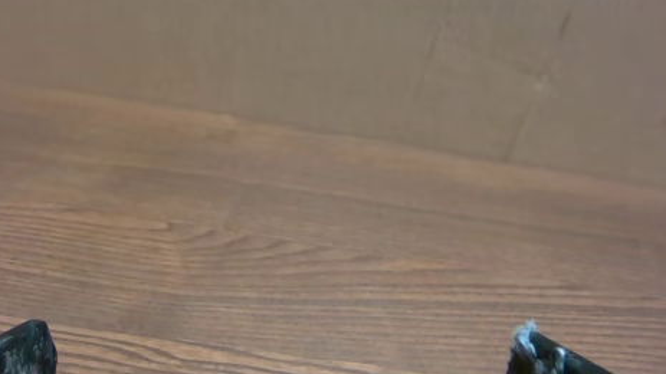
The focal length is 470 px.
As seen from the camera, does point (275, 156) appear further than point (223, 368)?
Yes

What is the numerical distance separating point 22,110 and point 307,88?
338 millimetres

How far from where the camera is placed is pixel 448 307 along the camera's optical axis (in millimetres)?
369

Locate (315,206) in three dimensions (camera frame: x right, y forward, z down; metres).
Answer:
(-0.018, 0.455, 0.019)

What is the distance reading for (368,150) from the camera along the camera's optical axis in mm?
591

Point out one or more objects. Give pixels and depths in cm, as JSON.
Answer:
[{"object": "brown cardboard wall", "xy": [259, 26], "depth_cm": 55.2}]

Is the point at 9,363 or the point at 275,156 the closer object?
the point at 9,363

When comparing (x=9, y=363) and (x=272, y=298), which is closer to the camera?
(x=9, y=363)

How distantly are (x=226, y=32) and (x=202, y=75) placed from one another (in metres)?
0.063

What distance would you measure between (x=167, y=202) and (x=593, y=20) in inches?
20.75

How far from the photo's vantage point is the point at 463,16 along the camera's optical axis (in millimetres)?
565

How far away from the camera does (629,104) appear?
0.629 meters

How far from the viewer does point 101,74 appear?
566mm

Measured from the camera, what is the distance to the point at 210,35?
1.812ft

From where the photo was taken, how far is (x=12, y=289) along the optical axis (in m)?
0.288

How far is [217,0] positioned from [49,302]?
38.8cm

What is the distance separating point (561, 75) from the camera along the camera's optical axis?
1.989ft

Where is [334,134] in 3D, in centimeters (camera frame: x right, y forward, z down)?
(0.0, 61.6, -6.9)
